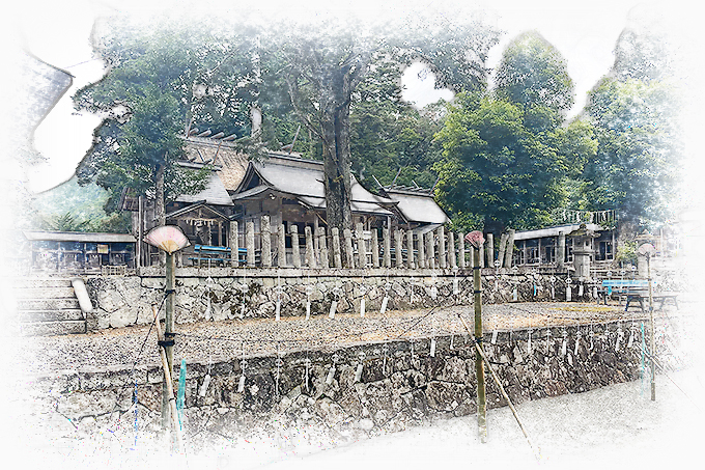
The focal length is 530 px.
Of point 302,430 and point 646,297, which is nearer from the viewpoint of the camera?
point 302,430

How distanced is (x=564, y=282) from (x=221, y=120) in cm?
1408

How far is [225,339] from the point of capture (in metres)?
6.18

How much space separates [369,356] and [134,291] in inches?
158

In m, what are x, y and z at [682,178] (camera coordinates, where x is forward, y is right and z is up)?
(15.95, 10.02, 1.70)

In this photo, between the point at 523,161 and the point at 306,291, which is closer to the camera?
the point at 306,291

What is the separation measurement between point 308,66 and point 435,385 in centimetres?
768

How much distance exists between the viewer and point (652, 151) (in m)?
19.5

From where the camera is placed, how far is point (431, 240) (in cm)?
1159

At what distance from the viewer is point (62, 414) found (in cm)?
403

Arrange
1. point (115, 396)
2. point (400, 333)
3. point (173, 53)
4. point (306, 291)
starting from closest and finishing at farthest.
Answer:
point (115, 396)
point (400, 333)
point (306, 291)
point (173, 53)

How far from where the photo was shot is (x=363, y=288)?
33.2ft

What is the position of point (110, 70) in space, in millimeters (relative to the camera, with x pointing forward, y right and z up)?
(13305, -6127, 4172)

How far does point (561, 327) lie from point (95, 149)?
1413 cm

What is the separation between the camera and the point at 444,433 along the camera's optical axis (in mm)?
5598

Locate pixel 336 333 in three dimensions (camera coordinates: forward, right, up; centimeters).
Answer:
(721, -22, -135)

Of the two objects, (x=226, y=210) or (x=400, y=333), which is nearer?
(x=400, y=333)

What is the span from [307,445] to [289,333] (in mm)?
2467

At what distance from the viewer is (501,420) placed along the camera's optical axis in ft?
19.6

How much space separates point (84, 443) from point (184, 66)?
418 inches

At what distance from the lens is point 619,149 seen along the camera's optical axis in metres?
20.2

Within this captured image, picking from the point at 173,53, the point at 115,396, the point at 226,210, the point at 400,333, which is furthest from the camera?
the point at 226,210

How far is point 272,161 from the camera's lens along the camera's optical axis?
18.3 m
